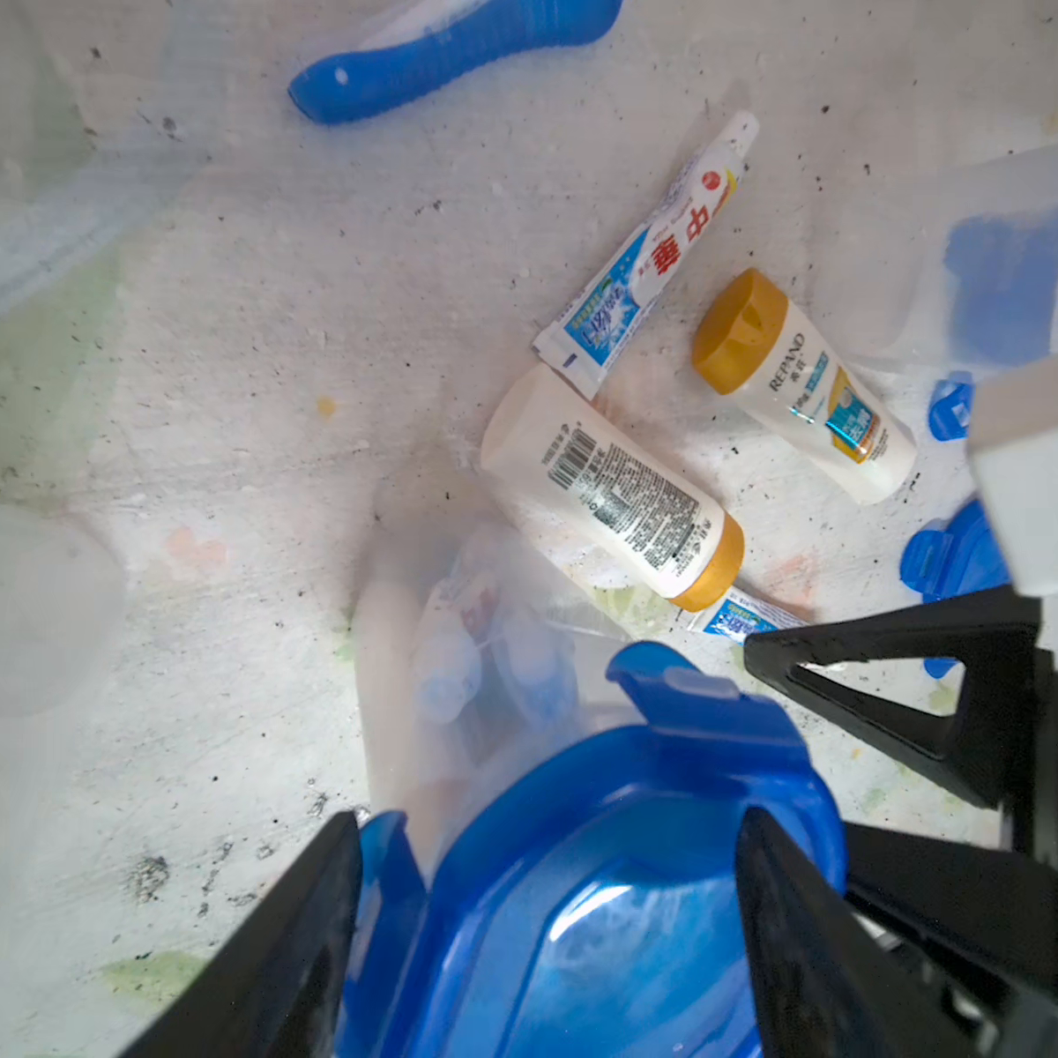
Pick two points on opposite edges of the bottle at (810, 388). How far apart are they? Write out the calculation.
Actual size ≈ 3.8 cm
Opposite edges: (770, 429), (839, 360)
Size in the image = √((839 − 770)² + (429 − 360)²) = 98 px
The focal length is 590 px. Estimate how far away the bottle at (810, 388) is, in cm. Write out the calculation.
Depth = focal length × actual size ÷ size in the image = 590 × 3.8 ÷ 98 = 22.9 cm
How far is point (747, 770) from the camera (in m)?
0.09
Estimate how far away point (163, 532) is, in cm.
18.4
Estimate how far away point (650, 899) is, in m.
0.09
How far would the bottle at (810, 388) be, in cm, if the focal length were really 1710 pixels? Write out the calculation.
Depth = focal length × actual size ÷ size in the image = 1710 × 3.8 ÷ 98 = 66.3 cm
